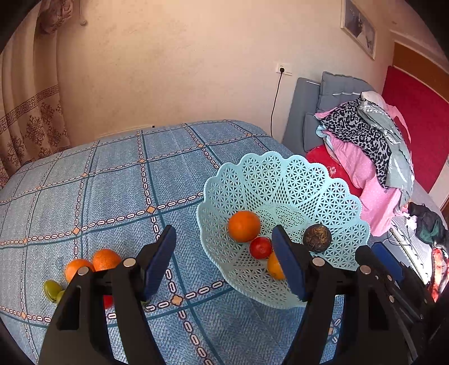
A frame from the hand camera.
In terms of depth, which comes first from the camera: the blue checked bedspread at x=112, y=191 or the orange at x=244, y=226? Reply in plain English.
It looks like the orange is nearer.
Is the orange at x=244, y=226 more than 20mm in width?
Yes
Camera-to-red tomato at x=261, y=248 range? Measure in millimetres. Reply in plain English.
About 182mm.
